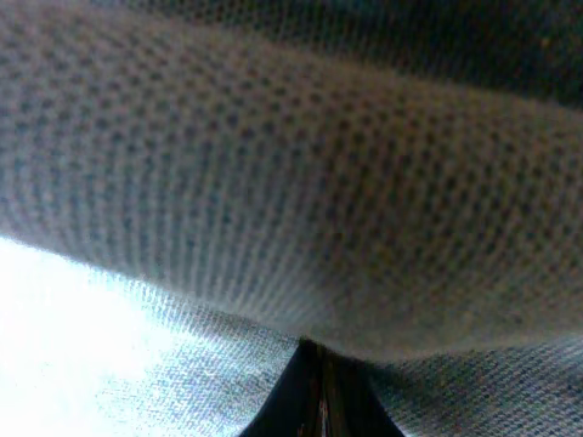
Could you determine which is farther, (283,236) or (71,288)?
(71,288)

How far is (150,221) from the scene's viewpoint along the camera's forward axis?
62 millimetres

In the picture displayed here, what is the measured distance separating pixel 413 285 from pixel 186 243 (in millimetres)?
38

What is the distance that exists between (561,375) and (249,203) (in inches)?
3.06

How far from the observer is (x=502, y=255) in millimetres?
61

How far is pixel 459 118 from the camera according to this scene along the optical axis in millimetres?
60

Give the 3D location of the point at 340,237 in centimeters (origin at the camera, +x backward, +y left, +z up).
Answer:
(-6.2, -0.8, -0.3)

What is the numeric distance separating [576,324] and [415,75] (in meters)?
0.055

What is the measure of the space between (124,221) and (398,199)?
0.042 m

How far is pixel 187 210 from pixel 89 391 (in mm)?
100

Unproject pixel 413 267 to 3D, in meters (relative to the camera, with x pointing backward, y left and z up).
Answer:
(-0.063, -0.020, -0.008)

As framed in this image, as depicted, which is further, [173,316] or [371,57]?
[173,316]

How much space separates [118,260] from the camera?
6.7 centimetres

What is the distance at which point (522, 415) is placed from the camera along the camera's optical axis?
0.084 meters

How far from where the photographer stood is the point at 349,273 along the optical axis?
0.213 ft

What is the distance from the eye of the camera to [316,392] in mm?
72

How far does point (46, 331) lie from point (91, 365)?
0.054ft

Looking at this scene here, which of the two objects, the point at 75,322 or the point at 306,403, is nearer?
the point at 306,403

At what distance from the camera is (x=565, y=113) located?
6.2 cm

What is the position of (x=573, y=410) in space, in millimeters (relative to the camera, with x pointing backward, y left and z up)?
(-81, -61, -42)

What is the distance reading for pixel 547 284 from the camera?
0.205ft
